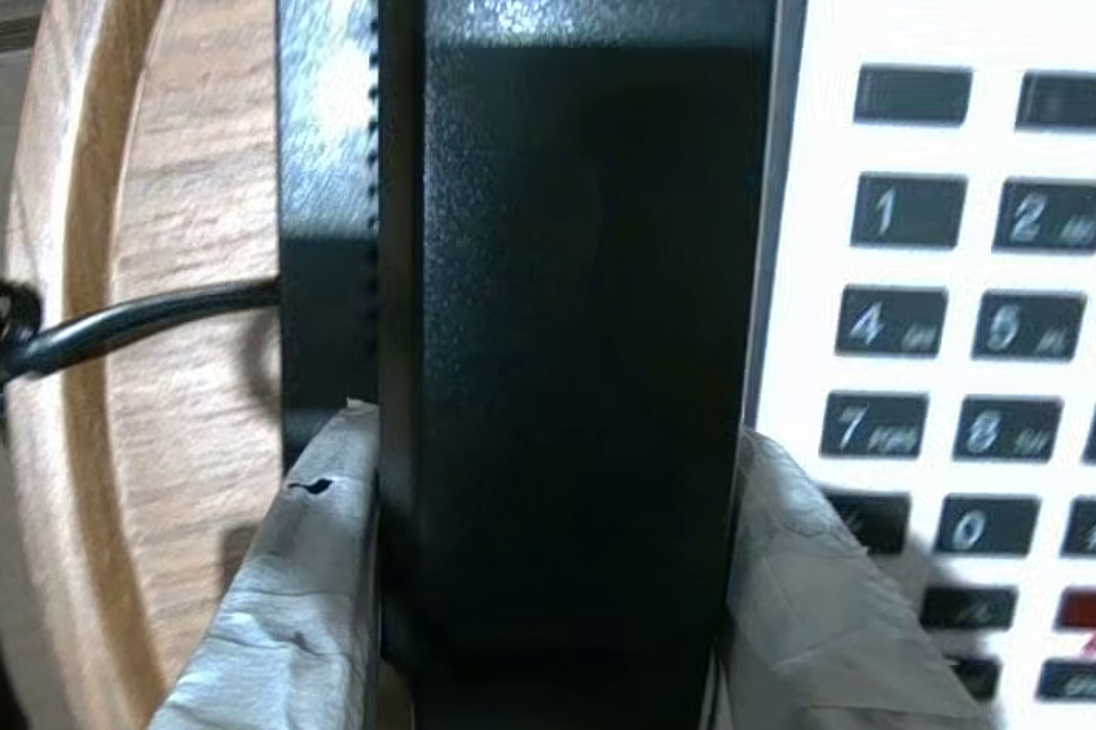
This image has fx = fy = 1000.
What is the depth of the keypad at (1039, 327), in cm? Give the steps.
Physical span ≈ 1.5 cm
Endpoints: (977, 327), (1078, 327)
Span in the image = 1078 - 977 = 101 px
Depth = focal length · physical span / span in the image = 1000 · 1.5 / 101 = 14.9 cm
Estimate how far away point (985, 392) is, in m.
0.145
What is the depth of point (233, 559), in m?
0.187
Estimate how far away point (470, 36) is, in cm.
10.1
